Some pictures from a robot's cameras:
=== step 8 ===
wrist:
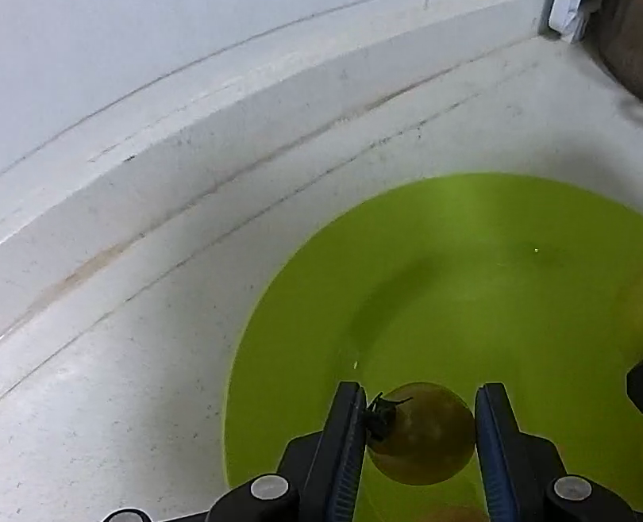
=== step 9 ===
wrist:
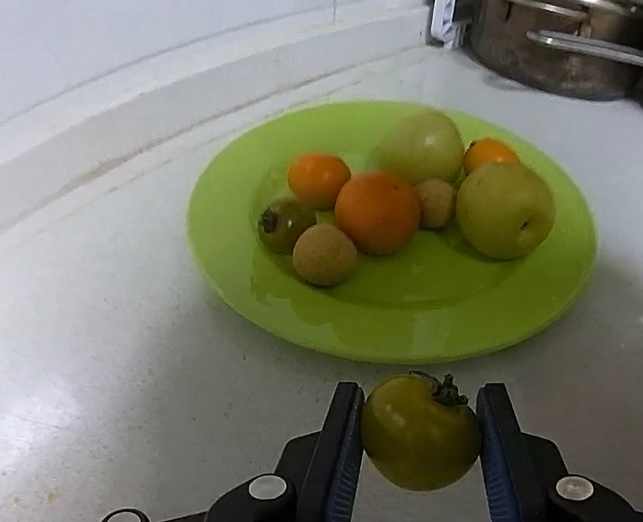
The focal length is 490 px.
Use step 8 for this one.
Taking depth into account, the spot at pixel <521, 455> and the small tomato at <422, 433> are 1.2 inches apart.
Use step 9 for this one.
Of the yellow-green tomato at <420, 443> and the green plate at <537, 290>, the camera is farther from the green plate.
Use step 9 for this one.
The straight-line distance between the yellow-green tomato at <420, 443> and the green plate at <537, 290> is 5.3 inches.
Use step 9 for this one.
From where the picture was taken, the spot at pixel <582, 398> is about 7.0 inches away.
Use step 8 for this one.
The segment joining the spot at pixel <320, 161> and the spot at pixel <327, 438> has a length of 7.0 inches.
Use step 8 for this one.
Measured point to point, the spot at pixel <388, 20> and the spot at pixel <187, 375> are 8.3 inches apart.
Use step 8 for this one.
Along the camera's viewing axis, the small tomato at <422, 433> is 4.2 inches out.
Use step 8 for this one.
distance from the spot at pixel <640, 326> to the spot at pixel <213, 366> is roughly 6.0 inches
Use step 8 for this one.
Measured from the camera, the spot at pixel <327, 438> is 3.7 inches away.
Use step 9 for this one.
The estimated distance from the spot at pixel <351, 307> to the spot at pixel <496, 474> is 5.1 inches.
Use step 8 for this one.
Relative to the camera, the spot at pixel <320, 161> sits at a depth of 9.9 inches.
